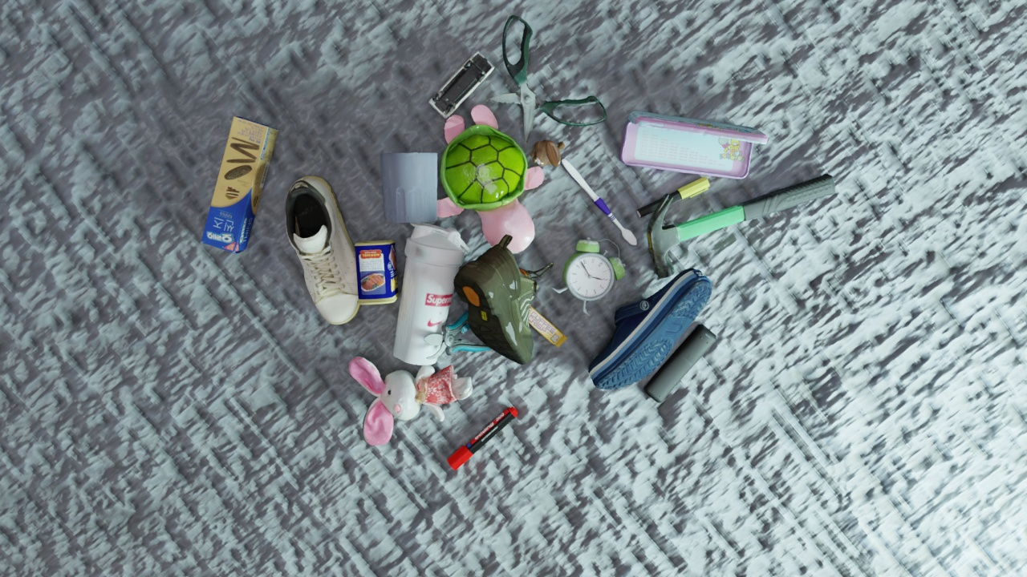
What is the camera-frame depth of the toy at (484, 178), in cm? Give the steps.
Opposite edges: (490, 110), (490, 245)
Real size across the view ≈ 21.2 cm
Size in pixels = 245 - 110 = 135 px
Focal length ≈ 740 px
Distance from the camera = focal length × real size / size in pixels = 740 × 21.2 / 135 = 116.2 cm
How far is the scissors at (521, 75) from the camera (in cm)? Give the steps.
Opposite edges: (506, 20), (602, 122)
Real size across the view ≈ 22.1 cm
Size in pixels = √((602 - 506)² + (122 - 20)²) = 140 px
Distance from the camera = focal length × real size / size in pixels = 740 × 22.1 / 140 = 116.8 cm
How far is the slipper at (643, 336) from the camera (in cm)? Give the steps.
Opposite edges: (692, 268), (601, 389)
Real size across the view ≈ 24.8 cm
Size in pixels = √((692 - 601)² + (389 - 268)²) = 151 px
Distance from the camera = focal length × real size / size in pixels = 740 × 24.8 / 151 = 121.5 cm
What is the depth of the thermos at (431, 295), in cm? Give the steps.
Opposite edges: (441, 227), (409, 364)
Real size across the view ≈ 22.6 cm
Size in pixels = √((441 - 409)² + (364 - 227)²) = 141 px
Distance from the camera = focal length × real size / size in pixels = 740 × 22.6 / 141 = 118.6 cm
